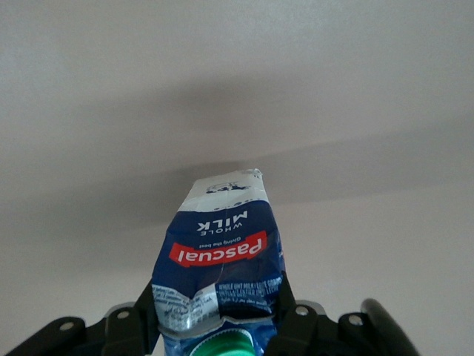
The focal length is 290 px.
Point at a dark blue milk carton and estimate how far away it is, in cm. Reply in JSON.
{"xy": [216, 282], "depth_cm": 13.7}
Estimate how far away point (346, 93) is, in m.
0.341
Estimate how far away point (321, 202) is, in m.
0.404
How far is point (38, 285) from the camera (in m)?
0.493
